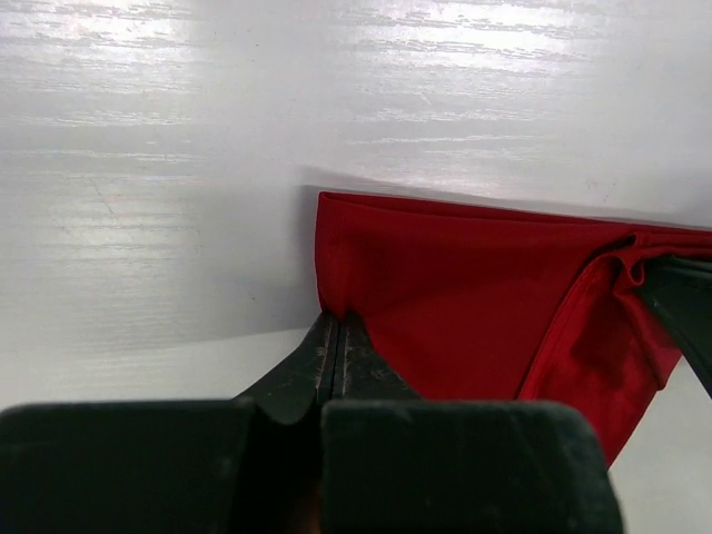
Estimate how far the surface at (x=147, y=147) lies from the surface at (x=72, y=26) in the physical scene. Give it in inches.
1.2
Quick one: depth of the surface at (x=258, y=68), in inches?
4.4
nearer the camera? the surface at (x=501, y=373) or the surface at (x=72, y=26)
surface at (x=72, y=26)
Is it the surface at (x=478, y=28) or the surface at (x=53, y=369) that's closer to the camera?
surface at (x=478, y=28)
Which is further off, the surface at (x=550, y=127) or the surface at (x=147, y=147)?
surface at (x=550, y=127)
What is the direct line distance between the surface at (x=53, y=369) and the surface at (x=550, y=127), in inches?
7.0
